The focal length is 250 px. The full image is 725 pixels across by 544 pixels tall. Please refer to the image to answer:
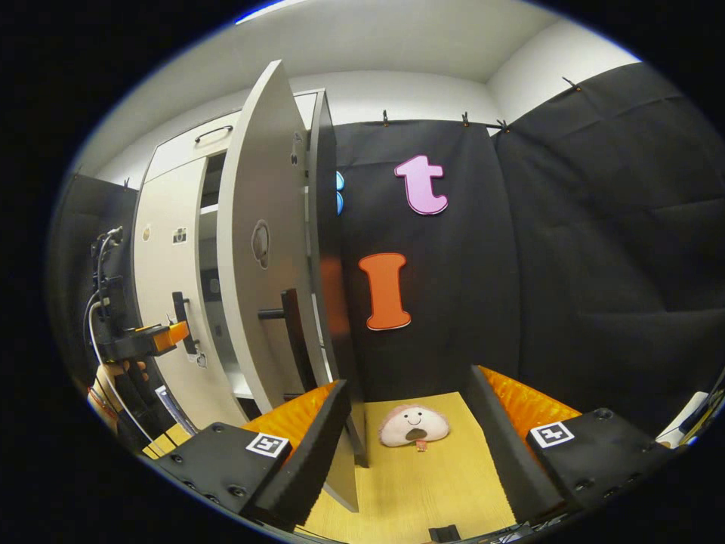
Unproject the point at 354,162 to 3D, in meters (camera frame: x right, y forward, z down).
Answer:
(-0.019, 0.357, -0.200)

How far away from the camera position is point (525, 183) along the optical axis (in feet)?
1.018

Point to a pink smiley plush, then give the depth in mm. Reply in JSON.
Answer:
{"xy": [412, 426], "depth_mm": 228}

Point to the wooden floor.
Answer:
[431,483]

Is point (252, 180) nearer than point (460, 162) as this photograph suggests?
Yes

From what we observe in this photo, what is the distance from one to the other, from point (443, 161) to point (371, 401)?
0.482 metres

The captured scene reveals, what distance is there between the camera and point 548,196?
270 mm

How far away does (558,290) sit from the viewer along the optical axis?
0.269 metres

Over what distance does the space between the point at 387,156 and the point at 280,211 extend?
306 millimetres

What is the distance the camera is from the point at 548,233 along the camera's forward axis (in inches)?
11.05

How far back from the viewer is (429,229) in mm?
358

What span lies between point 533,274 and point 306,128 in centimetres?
38.2

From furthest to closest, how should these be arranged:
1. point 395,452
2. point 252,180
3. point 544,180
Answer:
1. point 544,180
2. point 395,452
3. point 252,180

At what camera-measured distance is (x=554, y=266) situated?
0.275 meters

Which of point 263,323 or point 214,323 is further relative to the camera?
point 214,323

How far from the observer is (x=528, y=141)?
283mm

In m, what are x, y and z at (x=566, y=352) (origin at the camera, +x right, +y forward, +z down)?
(0.299, 0.247, 0.139)

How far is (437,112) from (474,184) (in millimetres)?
288

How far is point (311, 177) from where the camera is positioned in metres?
0.170
